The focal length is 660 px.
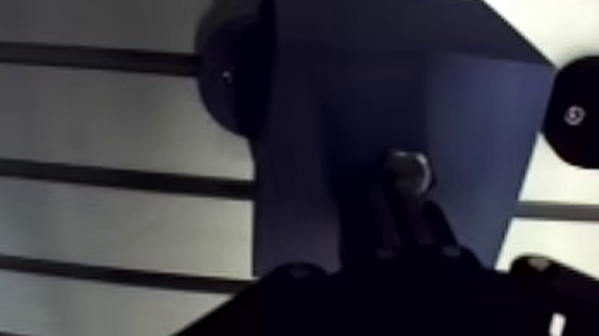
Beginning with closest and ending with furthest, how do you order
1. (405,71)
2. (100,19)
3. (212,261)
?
(405,71) → (100,19) → (212,261)

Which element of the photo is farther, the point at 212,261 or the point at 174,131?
the point at 212,261

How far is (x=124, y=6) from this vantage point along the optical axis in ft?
0.721

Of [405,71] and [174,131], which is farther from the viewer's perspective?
[174,131]

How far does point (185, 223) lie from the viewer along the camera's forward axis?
26.6 centimetres

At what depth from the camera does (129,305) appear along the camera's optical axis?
287 mm

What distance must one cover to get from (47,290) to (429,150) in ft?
0.632

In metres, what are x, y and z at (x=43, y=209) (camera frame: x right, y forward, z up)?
(-0.106, 0.260, -0.018)

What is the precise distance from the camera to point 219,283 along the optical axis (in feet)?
0.945

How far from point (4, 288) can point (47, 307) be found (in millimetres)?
22

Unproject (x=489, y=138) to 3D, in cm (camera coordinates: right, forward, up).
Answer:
(5.1, 17.4, 0.8)

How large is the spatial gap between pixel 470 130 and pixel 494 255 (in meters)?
0.044

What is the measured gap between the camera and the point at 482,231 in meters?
0.188

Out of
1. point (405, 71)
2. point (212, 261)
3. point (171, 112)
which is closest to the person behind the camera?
point (405, 71)

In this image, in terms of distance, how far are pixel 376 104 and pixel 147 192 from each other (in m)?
0.123

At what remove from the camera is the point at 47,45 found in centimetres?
23.2

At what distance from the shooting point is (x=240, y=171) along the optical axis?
0.256 metres

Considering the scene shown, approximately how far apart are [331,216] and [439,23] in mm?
63

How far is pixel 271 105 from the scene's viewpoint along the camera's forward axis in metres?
0.167

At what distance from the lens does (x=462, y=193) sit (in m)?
0.182

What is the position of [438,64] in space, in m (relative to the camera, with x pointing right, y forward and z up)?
(0.035, 0.164, 0.026)

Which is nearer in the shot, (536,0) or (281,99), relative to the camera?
(281,99)

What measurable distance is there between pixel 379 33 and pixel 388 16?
17 mm
